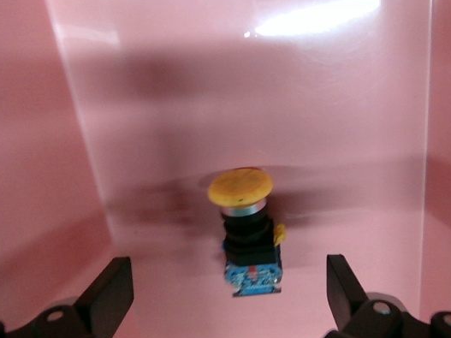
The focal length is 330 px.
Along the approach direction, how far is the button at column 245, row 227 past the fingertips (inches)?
1.3
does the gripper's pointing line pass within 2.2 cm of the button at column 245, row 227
yes
